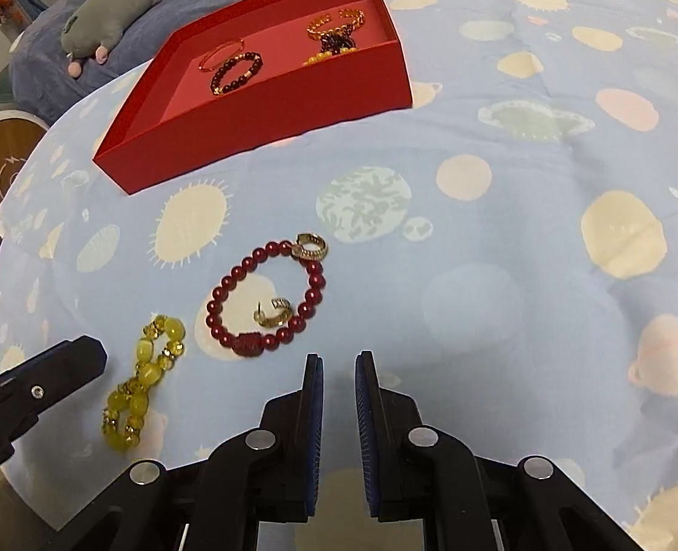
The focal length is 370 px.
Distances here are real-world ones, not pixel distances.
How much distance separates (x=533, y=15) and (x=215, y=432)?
0.404 metres

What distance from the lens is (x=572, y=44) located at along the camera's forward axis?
0.217 metres

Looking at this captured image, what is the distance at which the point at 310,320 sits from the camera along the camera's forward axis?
0.564ft

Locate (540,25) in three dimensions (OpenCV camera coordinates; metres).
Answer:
(0.177, -0.218, 0.239)

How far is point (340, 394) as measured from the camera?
0.151 metres

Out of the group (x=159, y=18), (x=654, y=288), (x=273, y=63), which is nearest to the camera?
(x=654, y=288)

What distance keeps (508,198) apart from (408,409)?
4.92 inches

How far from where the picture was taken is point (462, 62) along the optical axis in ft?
0.773

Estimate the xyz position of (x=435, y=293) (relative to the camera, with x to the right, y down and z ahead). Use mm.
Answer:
(42, 8, 159)

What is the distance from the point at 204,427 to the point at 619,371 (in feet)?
0.610

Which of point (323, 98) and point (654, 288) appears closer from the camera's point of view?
point (654, 288)

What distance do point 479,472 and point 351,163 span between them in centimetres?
18.1

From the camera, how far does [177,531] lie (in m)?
0.061

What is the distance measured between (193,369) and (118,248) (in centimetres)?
13.4

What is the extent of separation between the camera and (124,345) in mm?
200

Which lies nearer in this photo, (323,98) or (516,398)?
(516,398)

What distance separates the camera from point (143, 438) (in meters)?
0.166

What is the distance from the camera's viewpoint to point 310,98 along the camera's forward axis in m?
0.216

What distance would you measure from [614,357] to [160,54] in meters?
0.464

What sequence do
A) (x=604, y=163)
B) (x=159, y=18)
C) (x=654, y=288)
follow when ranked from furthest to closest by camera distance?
(x=159, y=18), (x=604, y=163), (x=654, y=288)

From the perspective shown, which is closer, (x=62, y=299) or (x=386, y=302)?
(x=386, y=302)

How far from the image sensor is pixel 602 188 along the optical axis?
6.08 inches

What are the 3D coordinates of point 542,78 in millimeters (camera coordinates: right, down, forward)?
(141, -136, 205)
